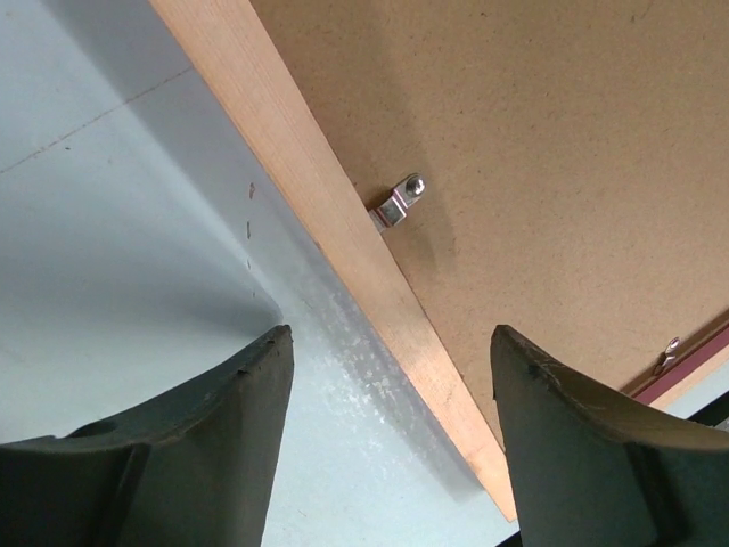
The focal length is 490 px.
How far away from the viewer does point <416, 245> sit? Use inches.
5.9

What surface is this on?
A pale blue-grey, scuffed surface

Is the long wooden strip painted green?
No, the long wooden strip is a light, natural wood colour.

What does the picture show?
Two dark gripper fingers are near a light wooden strip along the edge of a brown board with small metal clips, on a pale blue-grey surface.

